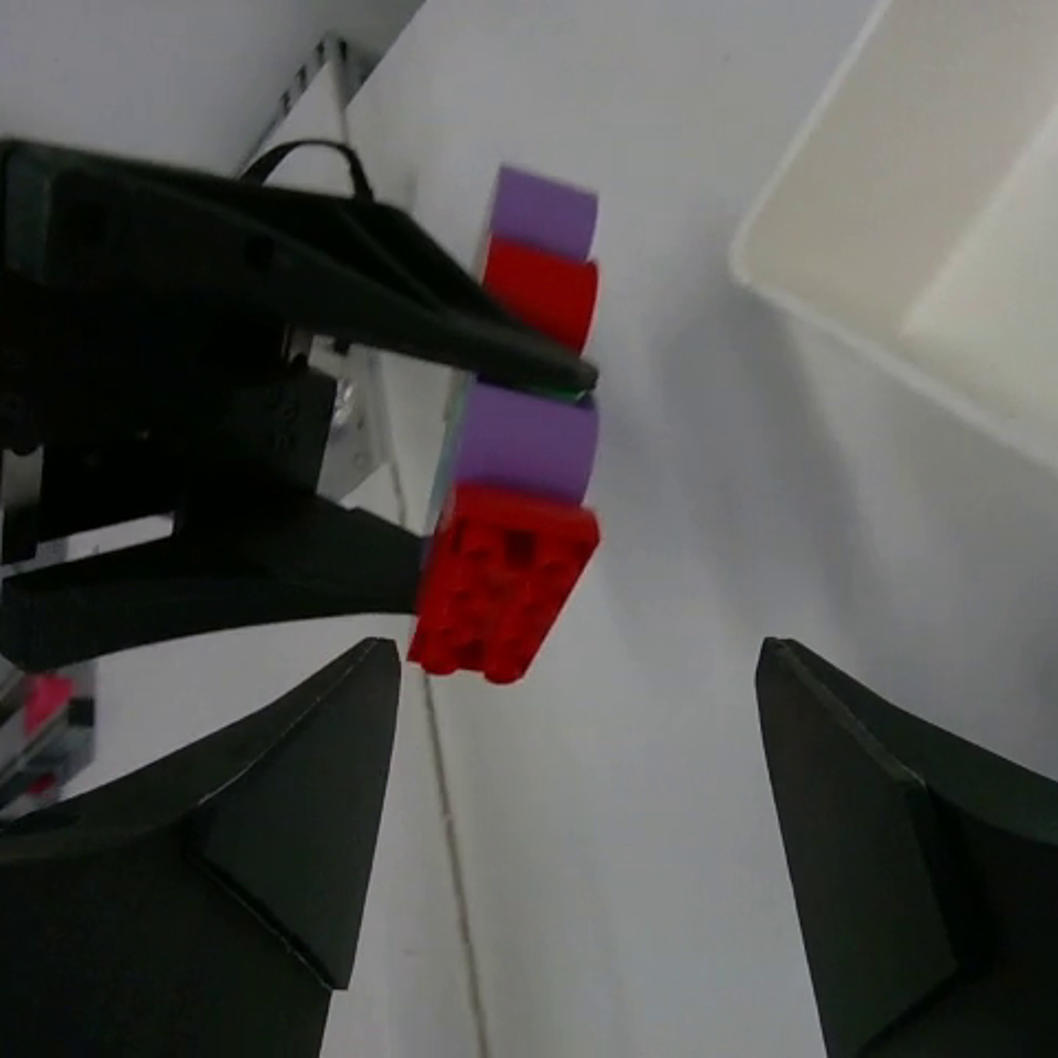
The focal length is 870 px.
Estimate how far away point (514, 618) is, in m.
0.203
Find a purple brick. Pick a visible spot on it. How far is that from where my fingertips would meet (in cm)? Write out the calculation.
Where the fingertips would meet: at (574, 665), depth ≈ 14.9 cm
Purple brick: at (547, 214), depth ≈ 25.0 cm
Forward = object depth - fingertip depth = 25.0 - 14.9 = 10.1 cm
Right of the fingertips ≈ -1.0 cm
Down from the fingertips ≈ -11.5 cm
Distance = √(forward² + right² + down²) = √(10.1² + (-1.0)² + (-11.5)²) = 15.3 cm
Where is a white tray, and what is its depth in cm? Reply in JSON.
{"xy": [1023, 203], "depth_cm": 30.6}
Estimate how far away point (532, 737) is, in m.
0.433
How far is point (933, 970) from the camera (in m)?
0.077
